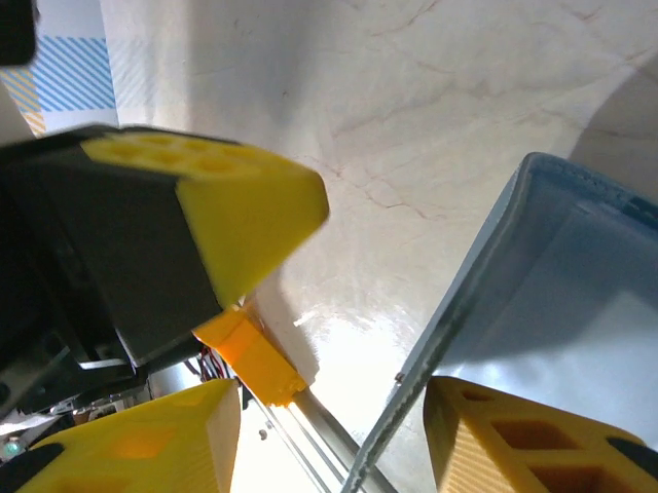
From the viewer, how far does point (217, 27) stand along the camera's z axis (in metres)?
0.245

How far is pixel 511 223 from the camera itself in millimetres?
121

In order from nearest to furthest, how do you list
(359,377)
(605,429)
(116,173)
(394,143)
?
1. (605,429)
2. (116,173)
3. (394,143)
4. (359,377)

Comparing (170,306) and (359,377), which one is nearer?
(170,306)

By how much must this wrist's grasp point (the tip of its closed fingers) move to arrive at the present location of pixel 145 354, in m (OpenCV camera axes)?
(-0.050, -0.006, 0.017)

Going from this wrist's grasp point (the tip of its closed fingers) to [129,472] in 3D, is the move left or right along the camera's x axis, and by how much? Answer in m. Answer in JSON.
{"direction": "left", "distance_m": 0.030}

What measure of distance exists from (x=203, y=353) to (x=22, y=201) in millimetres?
339

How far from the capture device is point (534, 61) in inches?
4.30

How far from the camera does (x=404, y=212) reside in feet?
0.530

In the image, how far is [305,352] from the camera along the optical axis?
0.261 meters

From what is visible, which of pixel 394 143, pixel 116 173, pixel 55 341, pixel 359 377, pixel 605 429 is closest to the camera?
pixel 605 429

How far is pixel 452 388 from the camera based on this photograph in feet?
0.268

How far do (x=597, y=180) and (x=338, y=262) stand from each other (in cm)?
12.3

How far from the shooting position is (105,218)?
9.5 centimetres

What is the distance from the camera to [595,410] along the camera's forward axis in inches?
4.58

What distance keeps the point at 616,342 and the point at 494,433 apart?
0.068 m

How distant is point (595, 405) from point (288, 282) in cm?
17.4

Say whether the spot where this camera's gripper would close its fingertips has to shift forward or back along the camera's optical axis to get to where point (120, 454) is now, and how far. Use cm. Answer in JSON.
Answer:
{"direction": "back", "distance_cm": 2.5}

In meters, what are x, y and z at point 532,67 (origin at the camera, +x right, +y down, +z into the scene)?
(0.057, -0.050, 0.110)

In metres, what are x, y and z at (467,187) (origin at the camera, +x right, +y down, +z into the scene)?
(0.048, -0.020, 0.136)

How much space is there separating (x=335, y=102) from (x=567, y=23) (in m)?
0.095

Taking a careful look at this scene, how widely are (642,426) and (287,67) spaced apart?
0.639 feet

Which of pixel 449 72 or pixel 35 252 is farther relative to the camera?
pixel 449 72

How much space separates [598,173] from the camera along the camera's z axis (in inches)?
4.05

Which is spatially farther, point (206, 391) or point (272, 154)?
point (272, 154)

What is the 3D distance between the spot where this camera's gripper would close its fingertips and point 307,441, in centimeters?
23.3

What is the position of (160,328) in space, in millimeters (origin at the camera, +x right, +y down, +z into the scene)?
(-43, 21, 106)
